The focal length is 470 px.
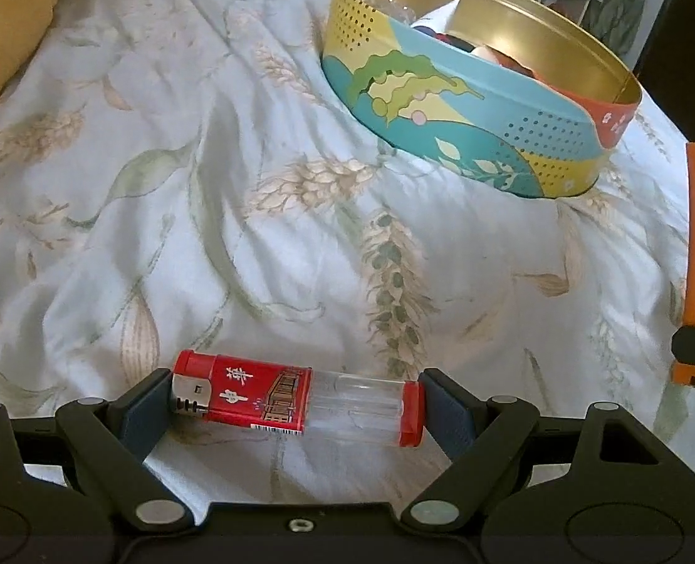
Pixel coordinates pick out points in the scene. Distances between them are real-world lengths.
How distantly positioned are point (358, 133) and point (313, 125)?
3.5 centimetres

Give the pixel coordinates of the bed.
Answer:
[177, 220]

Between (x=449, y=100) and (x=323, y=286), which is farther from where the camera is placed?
(x=449, y=100)

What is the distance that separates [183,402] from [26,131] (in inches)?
6.95

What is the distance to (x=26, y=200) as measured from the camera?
17.9cm

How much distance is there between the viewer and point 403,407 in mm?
135

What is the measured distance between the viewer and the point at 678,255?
0.284 metres

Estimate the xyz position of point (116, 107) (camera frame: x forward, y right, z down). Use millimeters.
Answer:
(238, -135, -103)

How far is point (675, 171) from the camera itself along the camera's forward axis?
396 mm

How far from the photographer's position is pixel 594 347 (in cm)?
22.6

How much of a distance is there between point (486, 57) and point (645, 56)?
2760 mm

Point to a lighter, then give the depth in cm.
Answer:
[296,402], 13.7 cm

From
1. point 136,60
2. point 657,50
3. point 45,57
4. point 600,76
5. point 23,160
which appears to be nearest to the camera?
point 23,160

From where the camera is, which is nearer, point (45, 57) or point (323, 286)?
point (323, 286)

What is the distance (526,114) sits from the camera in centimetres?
25.4

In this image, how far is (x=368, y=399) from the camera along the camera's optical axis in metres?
0.138

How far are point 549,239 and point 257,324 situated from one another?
0.186 m

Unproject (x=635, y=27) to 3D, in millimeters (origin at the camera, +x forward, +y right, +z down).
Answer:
(2094, 1769, -1474)

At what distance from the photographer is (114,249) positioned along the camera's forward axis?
0.590ft
